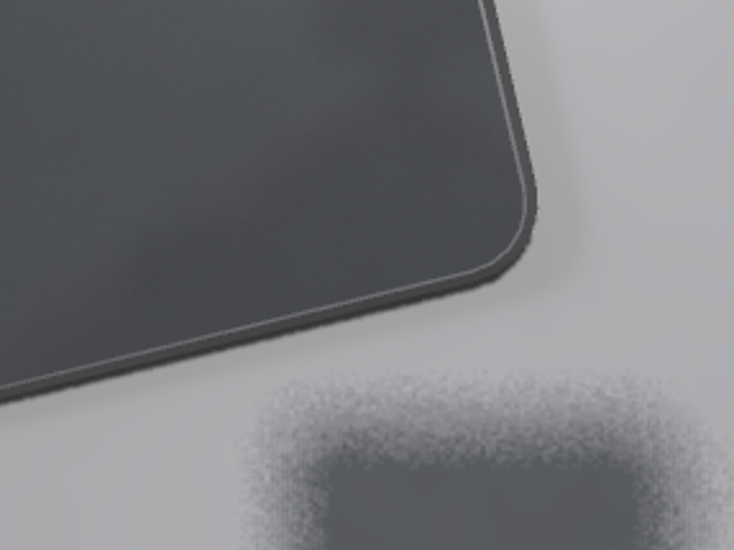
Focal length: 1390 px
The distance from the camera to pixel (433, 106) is 178 millimeters.
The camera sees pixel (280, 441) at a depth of 195 millimeters.
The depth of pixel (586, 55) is 184 millimeters.
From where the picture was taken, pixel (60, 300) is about 184 millimeters away.
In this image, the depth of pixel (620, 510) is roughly 196 millimeters.
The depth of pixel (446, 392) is 193 millimeters.
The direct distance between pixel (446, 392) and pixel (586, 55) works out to 49 millimeters.
